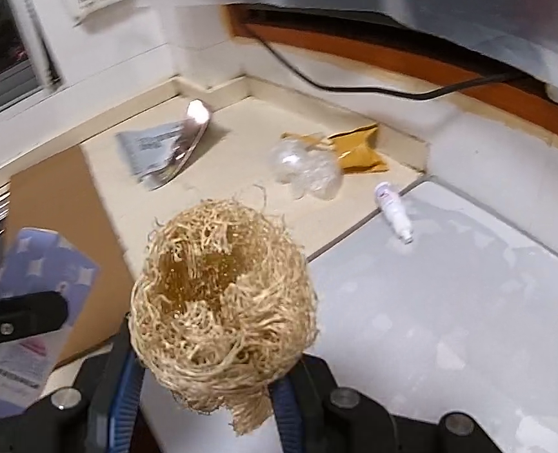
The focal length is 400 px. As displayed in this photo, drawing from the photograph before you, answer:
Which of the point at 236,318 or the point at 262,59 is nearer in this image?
the point at 236,318

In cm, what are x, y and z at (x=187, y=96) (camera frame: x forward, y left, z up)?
(72.4, 17.1, 25.2)

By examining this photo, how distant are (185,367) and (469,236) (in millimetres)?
351

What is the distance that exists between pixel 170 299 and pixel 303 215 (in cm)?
33.4

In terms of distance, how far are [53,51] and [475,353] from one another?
2.472 feet

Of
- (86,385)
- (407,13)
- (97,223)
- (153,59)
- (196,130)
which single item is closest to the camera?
(86,385)

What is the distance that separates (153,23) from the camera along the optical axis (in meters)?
0.664

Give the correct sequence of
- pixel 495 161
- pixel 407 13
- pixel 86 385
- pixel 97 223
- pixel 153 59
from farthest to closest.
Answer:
pixel 153 59 > pixel 97 223 > pixel 495 161 > pixel 407 13 > pixel 86 385

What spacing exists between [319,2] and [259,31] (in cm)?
22.6

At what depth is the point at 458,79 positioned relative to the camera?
1.088 ft

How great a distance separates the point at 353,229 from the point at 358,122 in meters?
0.165

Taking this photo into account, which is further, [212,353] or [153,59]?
[153,59]

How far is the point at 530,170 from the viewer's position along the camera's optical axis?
1.034ft

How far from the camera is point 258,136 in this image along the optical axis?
0.567 metres

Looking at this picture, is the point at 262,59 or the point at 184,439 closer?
the point at 184,439

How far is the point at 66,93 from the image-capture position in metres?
0.632

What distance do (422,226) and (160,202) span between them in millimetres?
309

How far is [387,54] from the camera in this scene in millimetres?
390

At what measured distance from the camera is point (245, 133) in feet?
1.909

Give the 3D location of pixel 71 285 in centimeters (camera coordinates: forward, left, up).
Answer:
(16.3, 9.4, -2.8)

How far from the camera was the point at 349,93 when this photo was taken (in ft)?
1.583

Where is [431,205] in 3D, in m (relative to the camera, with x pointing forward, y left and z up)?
(0.406, -0.166, 0.021)

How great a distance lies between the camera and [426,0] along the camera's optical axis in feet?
0.884
